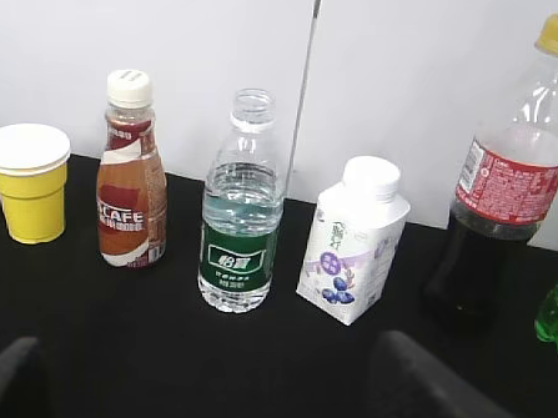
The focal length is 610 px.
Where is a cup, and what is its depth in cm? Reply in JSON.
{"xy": [25, 155], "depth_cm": 49.0}
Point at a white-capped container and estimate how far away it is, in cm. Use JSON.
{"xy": [358, 220], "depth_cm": 42.7}
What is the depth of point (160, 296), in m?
0.478
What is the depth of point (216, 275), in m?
0.452
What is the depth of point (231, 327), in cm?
45.6
